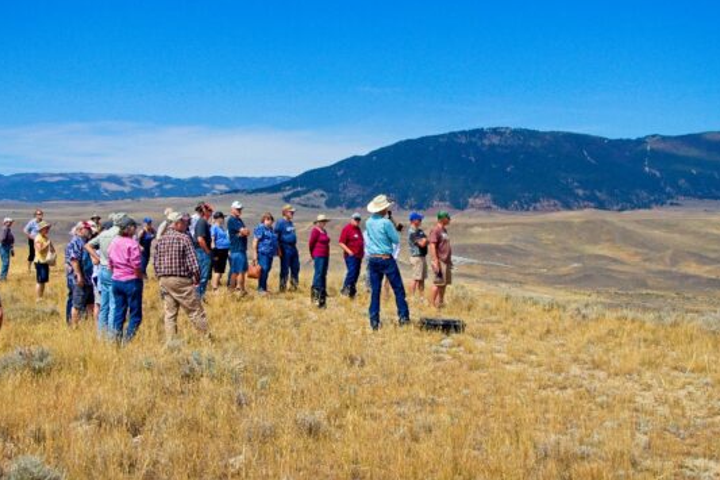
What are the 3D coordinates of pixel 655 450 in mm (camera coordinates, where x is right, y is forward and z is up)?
(2613, 5900, -1860)

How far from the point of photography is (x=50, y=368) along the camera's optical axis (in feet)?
24.5

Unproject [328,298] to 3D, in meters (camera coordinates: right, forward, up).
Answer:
(-0.73, 15.07, -1.35)

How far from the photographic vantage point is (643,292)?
5114 cm

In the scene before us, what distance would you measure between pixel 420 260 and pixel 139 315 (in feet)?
22.1

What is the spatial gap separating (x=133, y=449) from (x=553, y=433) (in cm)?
367

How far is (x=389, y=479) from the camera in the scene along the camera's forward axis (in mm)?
4903

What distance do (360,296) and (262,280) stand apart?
8.24 ft

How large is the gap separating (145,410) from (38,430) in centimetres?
94

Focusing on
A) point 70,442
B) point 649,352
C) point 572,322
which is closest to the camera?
point 70,442

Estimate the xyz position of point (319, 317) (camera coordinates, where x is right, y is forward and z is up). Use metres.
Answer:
(-0.79, 12.40, -1.47)

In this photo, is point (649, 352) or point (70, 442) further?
point (649, 352)

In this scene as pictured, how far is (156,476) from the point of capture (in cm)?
479

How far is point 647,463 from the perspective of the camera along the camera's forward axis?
217 inches

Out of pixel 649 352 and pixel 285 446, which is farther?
pixel 649 352

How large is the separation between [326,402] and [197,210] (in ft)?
25.4

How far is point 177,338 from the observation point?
9.09 m

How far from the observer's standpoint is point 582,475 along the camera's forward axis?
5.08m

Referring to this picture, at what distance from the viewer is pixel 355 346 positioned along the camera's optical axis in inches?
373

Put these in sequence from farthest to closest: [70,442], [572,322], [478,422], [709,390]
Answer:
[572,322]
[709,390]
[478,422]
[70,442]

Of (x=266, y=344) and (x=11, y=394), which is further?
(x=266, y=344)

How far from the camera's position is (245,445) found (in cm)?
532

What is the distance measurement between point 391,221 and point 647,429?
5601mm
